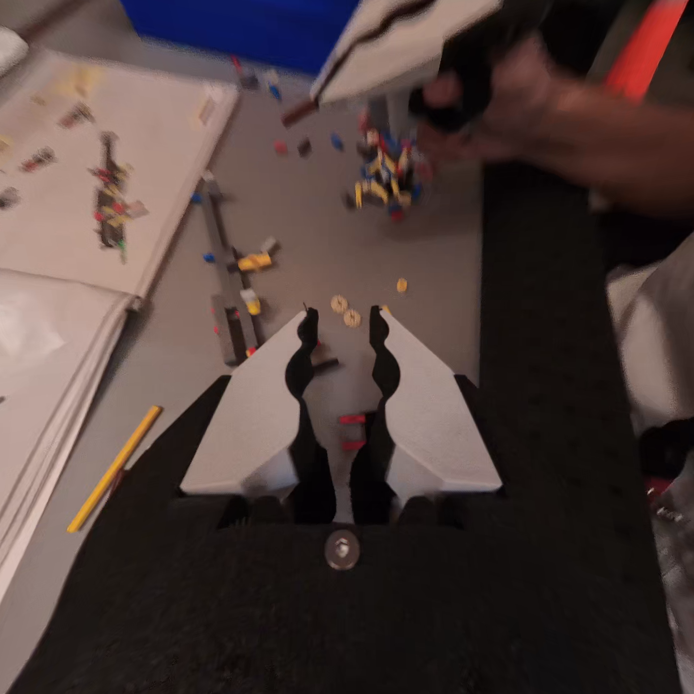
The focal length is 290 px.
[request] how far is point <249, 72> from point <4, 281> in real life
Use cm.
[reply] 32.1 centimetres.
[request] farther from camera: point <624, 506> or point <249, 72>?
[reply] Point <249, 72>.
[request] Please estimate how far point <546, 260> lies from point <32, 561>. Use cm.
[reply] 37.8 centimetres.
[request] From point <200, 333>, how far is point <86, 41> (cm)?
[reply] 39.1 centimetres.
[request] Where along the depth axis is point <32, 561>, counting from the camera (cm)?
[reply] 14.9 centimetres.
[request] closer one? point <546, 260> / point <86, 41>
[reply] Point <546, 260>.
[request] From where this photo was taken, how far away is point <4, 281> (cm)?
[reply] 18.5 centimetres.
